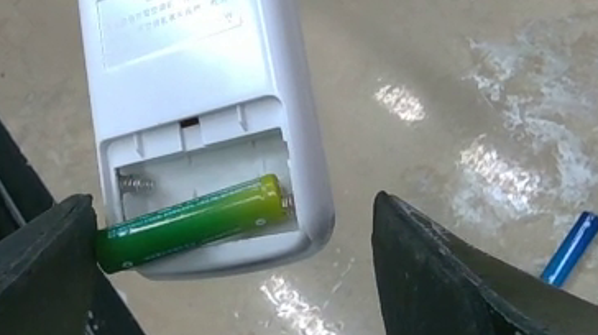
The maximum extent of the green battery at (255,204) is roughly 44 mm.
